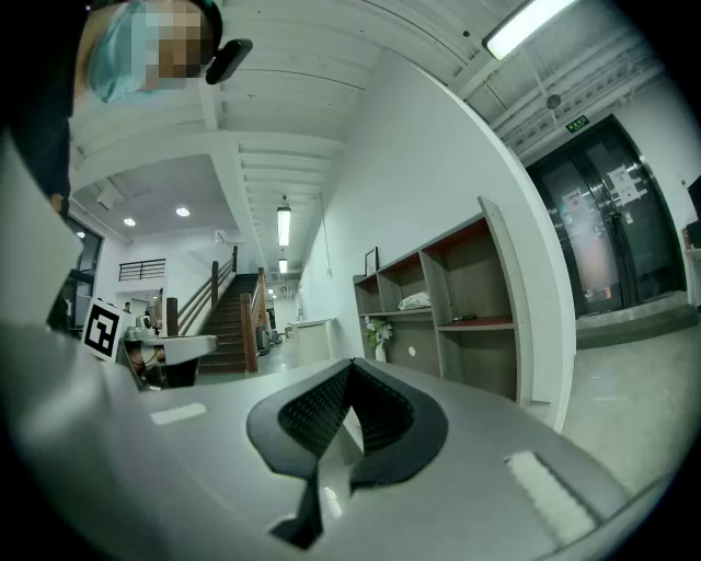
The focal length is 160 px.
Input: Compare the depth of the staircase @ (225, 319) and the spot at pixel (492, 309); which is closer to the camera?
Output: the spot at pixel (492, 309)
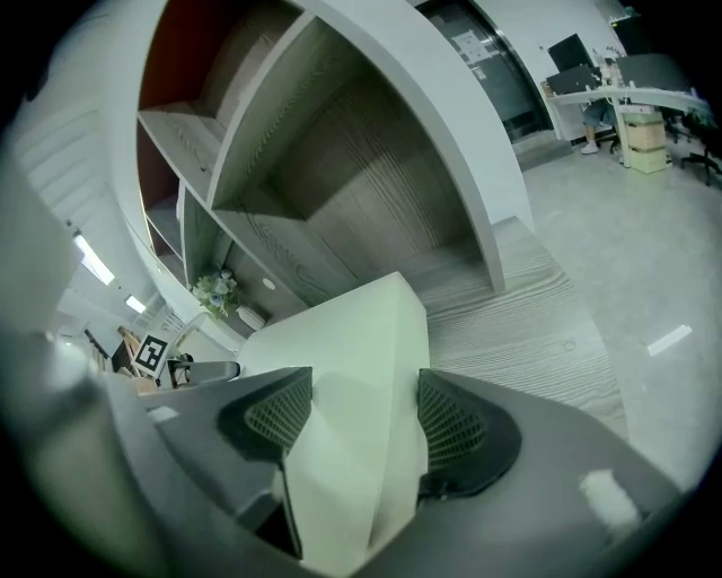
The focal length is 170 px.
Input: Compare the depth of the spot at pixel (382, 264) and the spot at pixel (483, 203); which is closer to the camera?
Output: the spot at pixel (483, 203)
